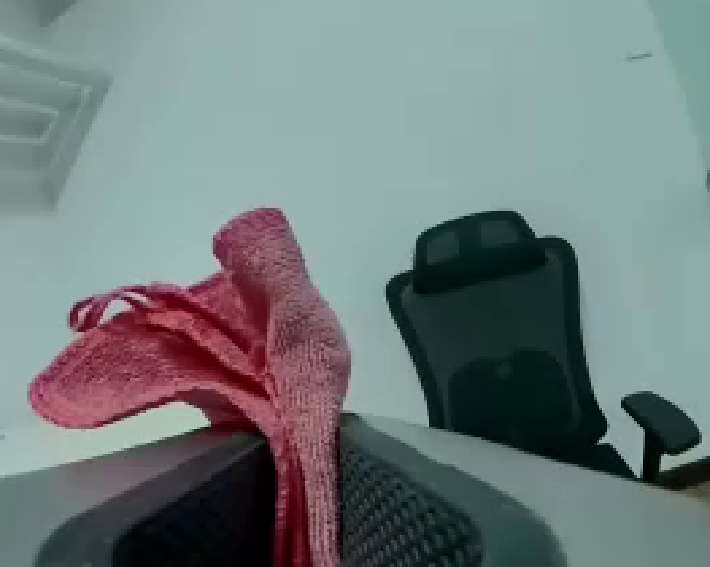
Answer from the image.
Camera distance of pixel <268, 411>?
10.0 cm
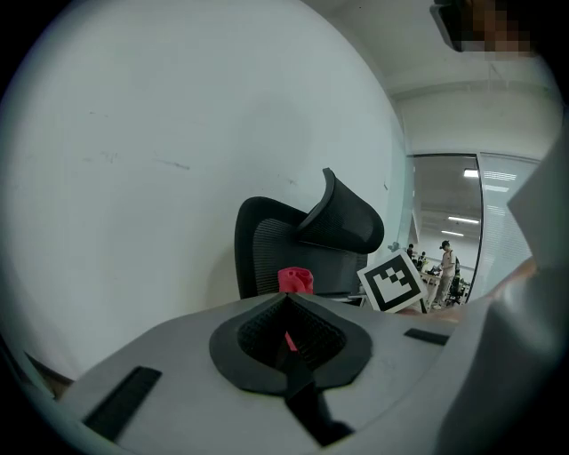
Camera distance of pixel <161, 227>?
20.7 cm
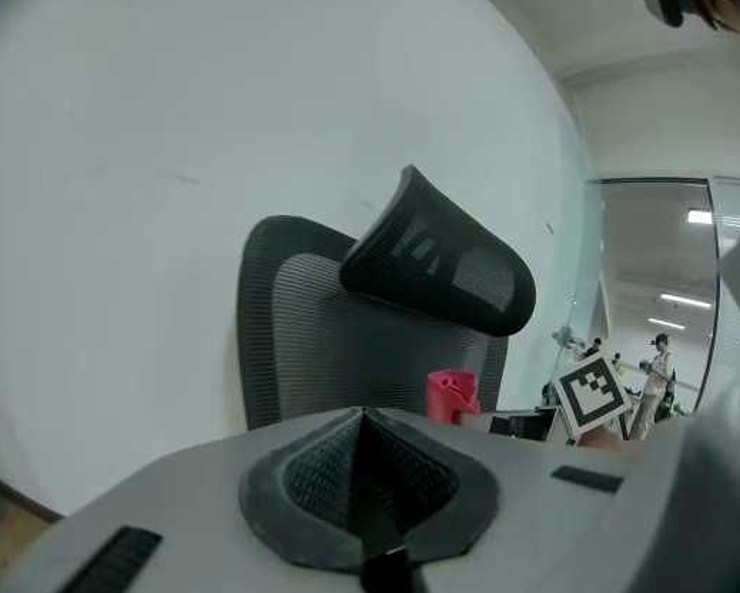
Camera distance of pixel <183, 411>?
23.9 cm
